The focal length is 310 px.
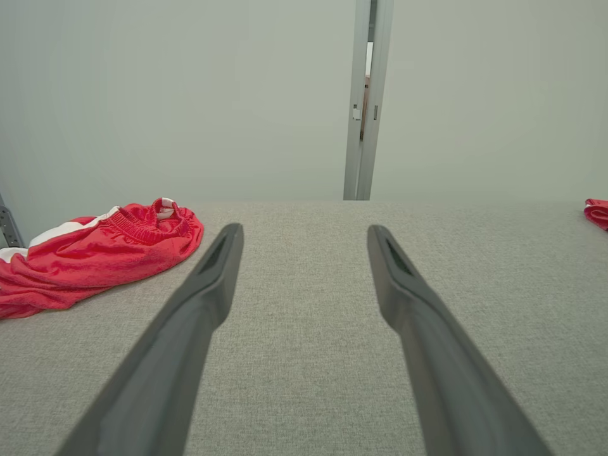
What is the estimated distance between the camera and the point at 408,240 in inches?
16.37

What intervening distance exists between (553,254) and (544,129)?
604 millimetres

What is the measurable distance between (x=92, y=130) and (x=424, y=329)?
3.097ft

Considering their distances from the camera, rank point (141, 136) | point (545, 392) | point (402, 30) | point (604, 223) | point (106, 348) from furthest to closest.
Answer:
point (141, 136) → point (402, 30) → point (604, 223) → point (106, 348) → point (545, 392)

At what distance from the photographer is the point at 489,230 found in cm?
45.1

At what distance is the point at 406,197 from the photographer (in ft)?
2.927

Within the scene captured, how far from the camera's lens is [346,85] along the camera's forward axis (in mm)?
745

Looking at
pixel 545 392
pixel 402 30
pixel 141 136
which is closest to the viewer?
pixel 545 392

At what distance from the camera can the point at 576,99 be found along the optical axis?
2.561 feet

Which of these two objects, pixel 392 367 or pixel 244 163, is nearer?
pixel 392 367

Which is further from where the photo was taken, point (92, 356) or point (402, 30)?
point (402, 30)

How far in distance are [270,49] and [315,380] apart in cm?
71.1

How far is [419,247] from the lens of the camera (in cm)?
40.2

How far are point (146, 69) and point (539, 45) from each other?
94.4 centimetres

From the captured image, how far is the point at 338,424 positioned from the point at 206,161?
0.736 m

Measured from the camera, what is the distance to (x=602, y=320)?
0.981 ft

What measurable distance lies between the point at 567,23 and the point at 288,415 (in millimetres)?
1005

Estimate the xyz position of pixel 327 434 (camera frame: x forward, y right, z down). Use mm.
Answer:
(215, 16, 142)

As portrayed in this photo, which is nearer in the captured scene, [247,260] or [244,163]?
[247,260]

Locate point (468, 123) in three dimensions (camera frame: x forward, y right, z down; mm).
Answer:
(799, 429, -273)

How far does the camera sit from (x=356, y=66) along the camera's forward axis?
0.728m

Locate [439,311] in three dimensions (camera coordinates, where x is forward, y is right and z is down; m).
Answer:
(0.076, 0.033, 0.020)

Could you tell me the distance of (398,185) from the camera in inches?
34.39
